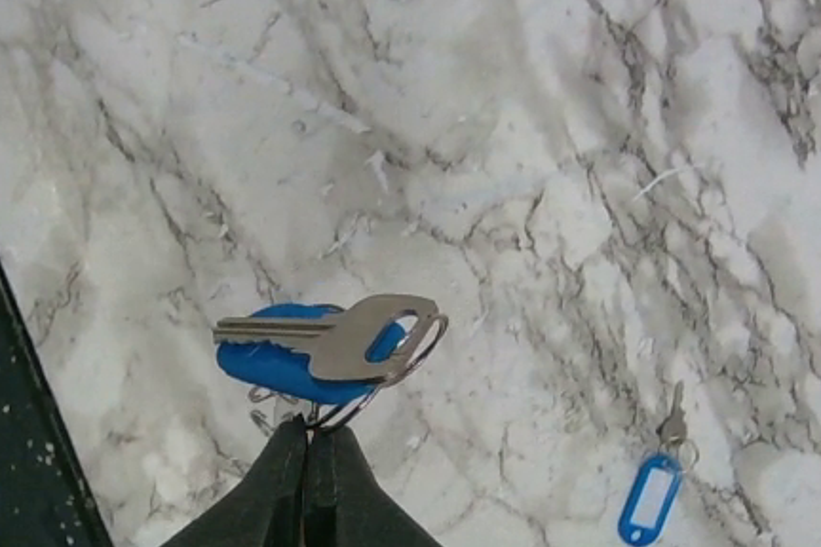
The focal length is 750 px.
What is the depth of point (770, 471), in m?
0.38
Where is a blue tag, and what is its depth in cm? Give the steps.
Position in the image: (658, 479)
Opposite edges: (631, 546), (668, 456)
Apparent span = √((668 − 631)² + (546 − 456)²) = 97 px
Real span ≈ 4.9 cm
Distance = focal length × real span ÷ apparent span = 750 × 4.9 ÷ 97 = 37.9 cm
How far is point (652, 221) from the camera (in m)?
0.36
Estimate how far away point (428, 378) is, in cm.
35.7
